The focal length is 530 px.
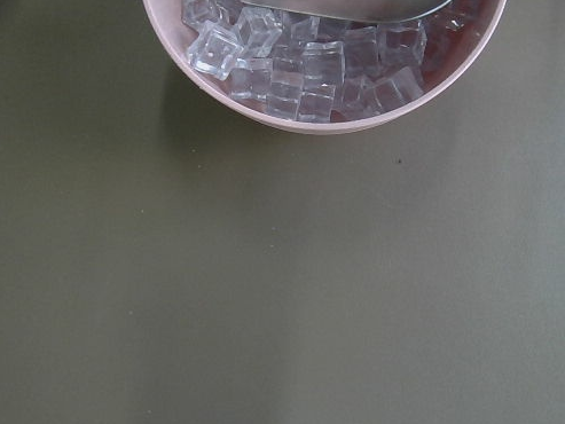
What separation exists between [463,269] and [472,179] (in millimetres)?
62

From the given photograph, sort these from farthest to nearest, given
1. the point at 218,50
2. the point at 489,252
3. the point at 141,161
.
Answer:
the point at 141,161 > the point at 489,252 > the point at 218,50

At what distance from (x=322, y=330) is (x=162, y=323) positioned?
0.11m

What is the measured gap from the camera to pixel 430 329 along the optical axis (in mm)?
344

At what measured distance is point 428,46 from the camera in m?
0.31

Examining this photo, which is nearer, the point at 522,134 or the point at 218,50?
the point at 218,50

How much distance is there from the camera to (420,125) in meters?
0.36

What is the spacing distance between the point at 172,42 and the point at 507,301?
26.2 cm

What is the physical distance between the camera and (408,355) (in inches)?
13.52

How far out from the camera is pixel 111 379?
1.168 ft

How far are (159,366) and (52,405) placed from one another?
75 millimetres

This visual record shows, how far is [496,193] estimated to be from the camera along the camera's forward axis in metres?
0.35

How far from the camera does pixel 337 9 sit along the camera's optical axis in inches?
11.43

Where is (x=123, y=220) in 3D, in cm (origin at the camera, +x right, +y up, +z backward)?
(-10.8, -0.6, -36.8)

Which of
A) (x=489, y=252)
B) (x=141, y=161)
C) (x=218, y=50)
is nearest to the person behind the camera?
(x=218, y=50)

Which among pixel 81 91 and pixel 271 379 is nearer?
pixel 271 379

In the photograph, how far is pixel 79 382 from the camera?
0.36 meters

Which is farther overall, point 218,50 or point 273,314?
point 273,314

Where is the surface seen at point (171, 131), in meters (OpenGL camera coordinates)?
(-0.077, 0.056, -0.372)

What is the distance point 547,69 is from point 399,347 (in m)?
0.22

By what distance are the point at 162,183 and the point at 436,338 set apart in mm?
211

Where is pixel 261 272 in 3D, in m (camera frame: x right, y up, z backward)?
(-0.014, -0.040, -0.357)

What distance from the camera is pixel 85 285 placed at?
36.4 cm
